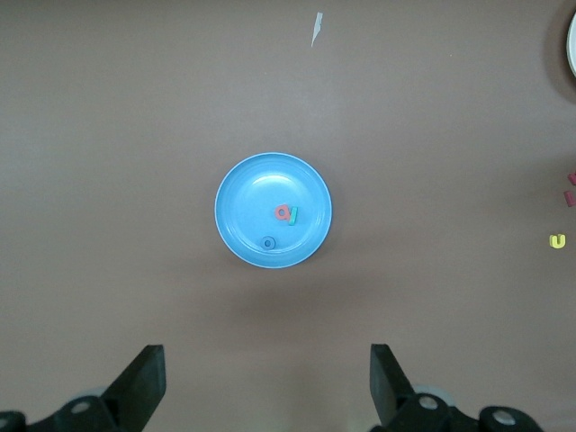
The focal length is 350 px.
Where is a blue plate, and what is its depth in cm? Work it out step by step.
Pixel: (273, 207)
Endpoints: (215, 210), (331, 210)
Apparent size = 331 − 215 = 116 px
Real size ≈ 19.7 cm
Depth = focal length × real size / apparent size = 350 × 19.7 / 116 = 59.4 cm
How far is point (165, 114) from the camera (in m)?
0.587
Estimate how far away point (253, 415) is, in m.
0.675
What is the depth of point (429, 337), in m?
0.650
